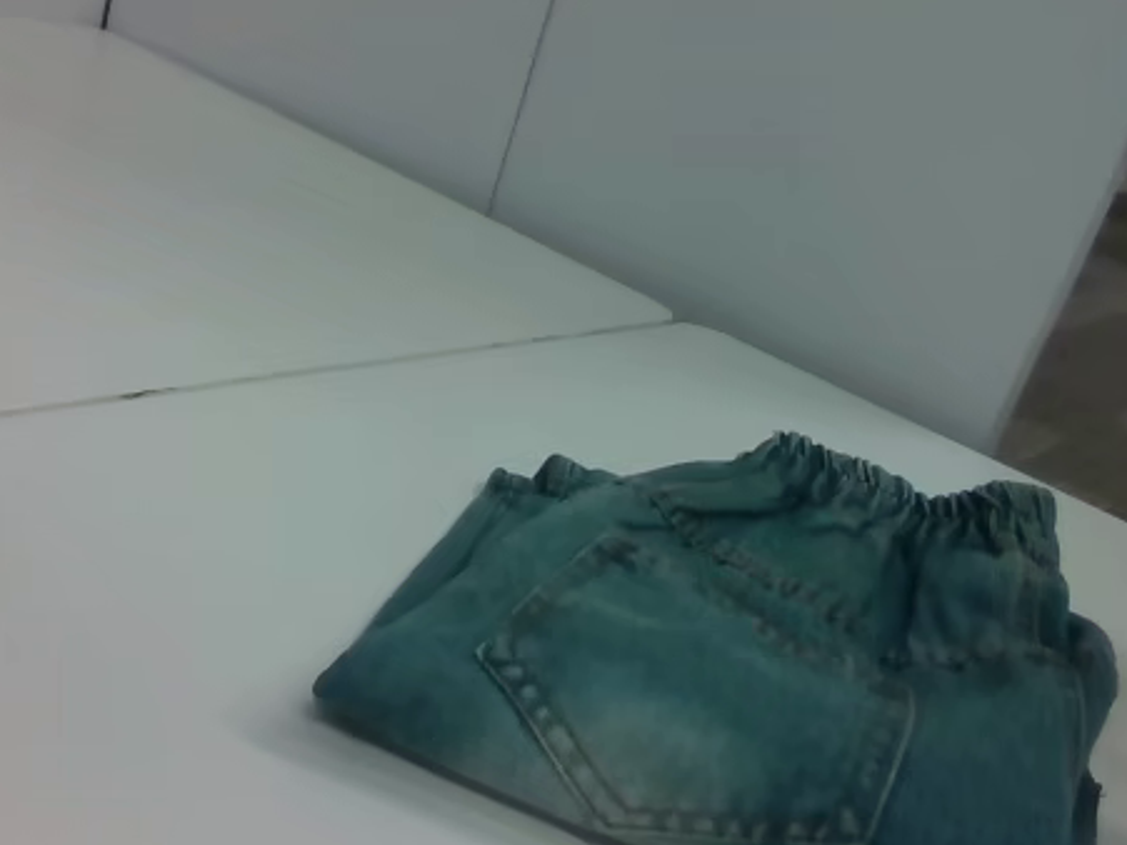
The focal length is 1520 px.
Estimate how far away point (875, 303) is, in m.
0.96
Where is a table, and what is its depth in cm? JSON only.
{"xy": [41, 686], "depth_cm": 41.5}
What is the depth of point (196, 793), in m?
0.39
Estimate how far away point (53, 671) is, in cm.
42.3
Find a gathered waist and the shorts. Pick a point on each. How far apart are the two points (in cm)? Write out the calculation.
Gathered waist: pixel (888, 508), depth: about 59.0 cm
Shorts: pixel (763, 711), depth: about 46.4 cm
Offset in the image plane: about 9.1 cm
Depth offset = 59.0 - 46.4 = 12.6 cm
Total distance = sqrt(offset in the image plane^2 + depth offset^2) = sqrt(9.1^2 + 12.6^2) = 15.5 cm
